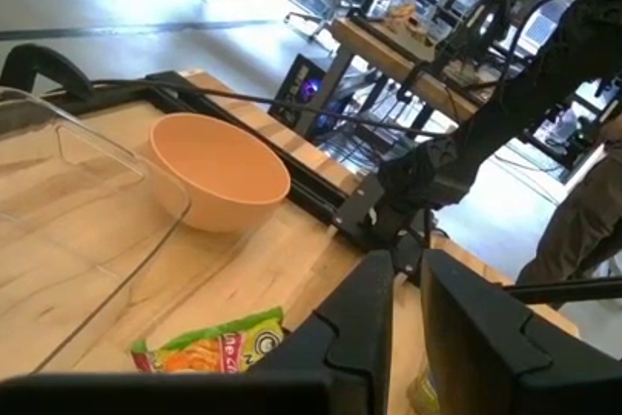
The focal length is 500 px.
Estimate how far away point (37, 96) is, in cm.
55.9
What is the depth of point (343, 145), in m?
2.831
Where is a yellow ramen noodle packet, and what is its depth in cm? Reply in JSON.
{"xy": [218, 349], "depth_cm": 36.0}
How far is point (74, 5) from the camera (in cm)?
278.3
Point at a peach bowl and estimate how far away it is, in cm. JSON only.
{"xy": [232, 172], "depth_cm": 56.9}
